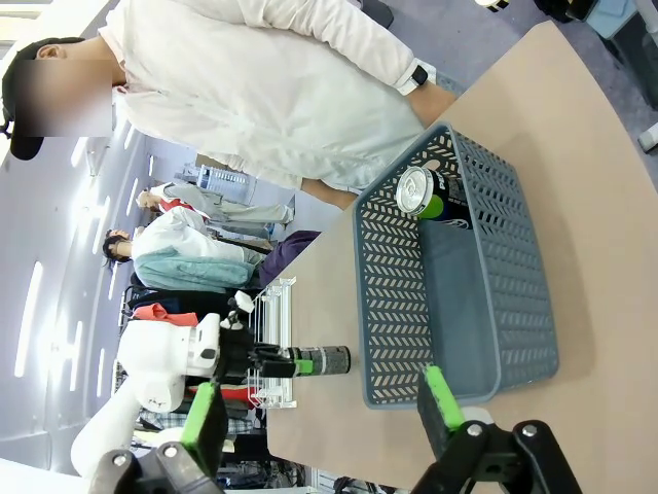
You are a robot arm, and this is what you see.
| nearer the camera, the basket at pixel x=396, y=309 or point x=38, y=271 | The basket at pixel x=396, y=309. |
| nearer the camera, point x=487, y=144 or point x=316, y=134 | Point x=487, y=144. |
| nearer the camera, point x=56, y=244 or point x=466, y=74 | Point x=466, y=74. |
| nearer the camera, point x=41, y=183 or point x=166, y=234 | Point x=166, y=234. |
